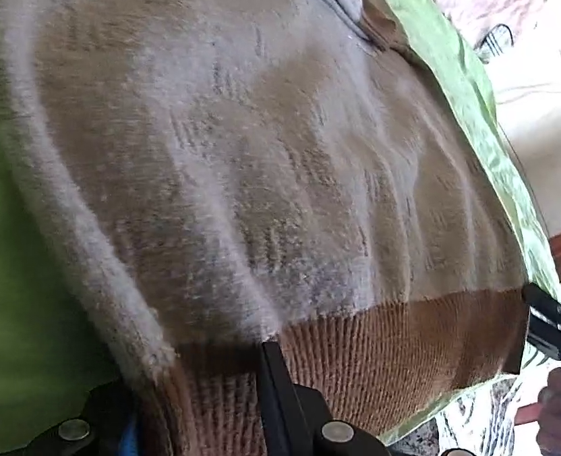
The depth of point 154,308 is 10 cm.
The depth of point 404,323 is 20 cm.
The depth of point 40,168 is 8 cm.
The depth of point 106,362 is 9 cm.
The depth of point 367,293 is 17 cm.
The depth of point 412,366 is 19 cm.
